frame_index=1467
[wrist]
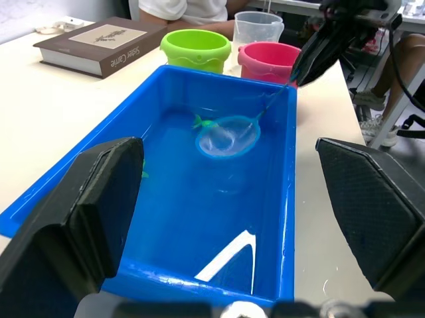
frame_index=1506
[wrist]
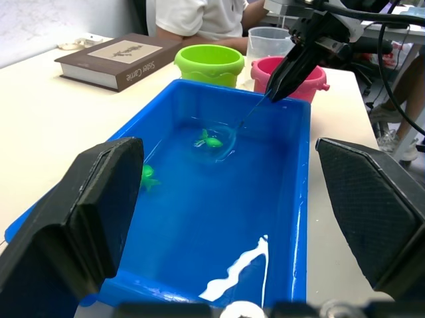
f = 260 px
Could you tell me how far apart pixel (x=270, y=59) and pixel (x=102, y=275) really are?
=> 43.1 centimeters
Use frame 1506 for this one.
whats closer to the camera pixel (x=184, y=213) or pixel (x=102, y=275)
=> pixel (x=102, y=275)
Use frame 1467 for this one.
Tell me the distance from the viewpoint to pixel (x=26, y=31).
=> 65.1 centimeters
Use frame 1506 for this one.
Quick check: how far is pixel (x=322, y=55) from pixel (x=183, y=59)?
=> 20.2 centimeters
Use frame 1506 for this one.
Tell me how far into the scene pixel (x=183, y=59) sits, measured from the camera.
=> 39.0 centimeters
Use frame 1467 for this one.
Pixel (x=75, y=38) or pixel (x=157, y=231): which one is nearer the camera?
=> pixel (x=157, y=231)
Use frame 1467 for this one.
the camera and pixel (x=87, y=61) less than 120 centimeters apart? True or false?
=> true
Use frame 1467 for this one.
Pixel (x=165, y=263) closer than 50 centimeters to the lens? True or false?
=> true
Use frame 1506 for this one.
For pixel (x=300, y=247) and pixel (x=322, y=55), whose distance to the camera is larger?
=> pixel (x=322, y=55)
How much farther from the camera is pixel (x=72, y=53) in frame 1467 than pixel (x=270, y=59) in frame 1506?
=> 6.5 centimeters
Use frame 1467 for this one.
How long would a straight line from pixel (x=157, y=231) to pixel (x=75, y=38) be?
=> 51.2 centimeters
